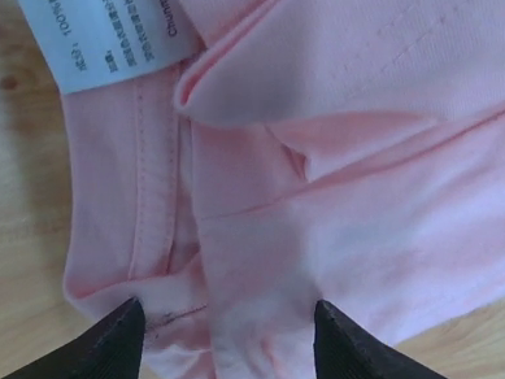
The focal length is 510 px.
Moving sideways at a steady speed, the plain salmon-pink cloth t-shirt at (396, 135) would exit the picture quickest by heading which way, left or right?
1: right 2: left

1

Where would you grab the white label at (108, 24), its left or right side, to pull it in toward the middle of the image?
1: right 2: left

1

